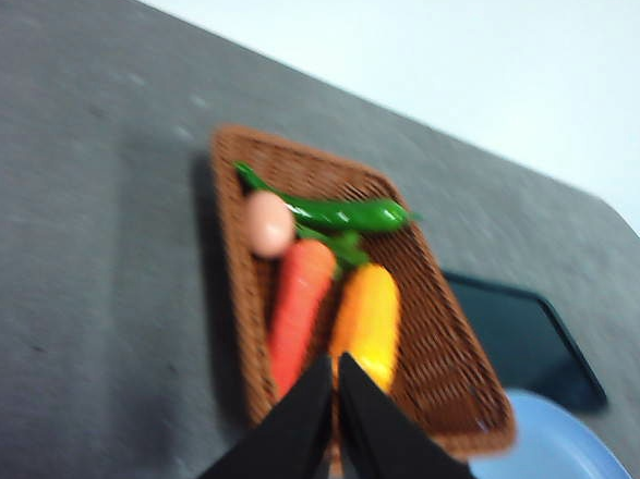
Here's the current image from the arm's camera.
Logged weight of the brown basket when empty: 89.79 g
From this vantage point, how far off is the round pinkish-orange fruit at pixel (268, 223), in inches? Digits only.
15.3

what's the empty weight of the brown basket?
89.79 g

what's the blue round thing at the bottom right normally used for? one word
Serving

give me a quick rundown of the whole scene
A brown woven basket sits on a dark grey table with a green pepper, a pinkish egg-shaped item, an orange-red carrot-like item and a yellow-orange item inside. A dark tray and a light blue round dish are to its right. The black gripper is at the bottom edge, and the background beyond the table is pale.

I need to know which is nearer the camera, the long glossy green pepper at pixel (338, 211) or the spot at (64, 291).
spot at (64, 291)

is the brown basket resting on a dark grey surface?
Yes, it is.

